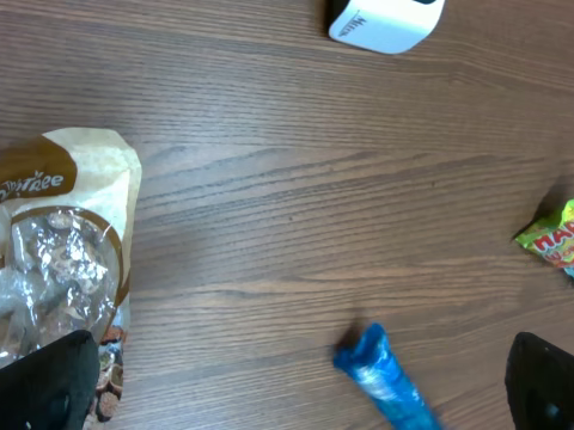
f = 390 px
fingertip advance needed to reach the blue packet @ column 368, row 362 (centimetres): 20.2
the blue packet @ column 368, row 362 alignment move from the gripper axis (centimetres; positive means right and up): (+7.0, -21.8)
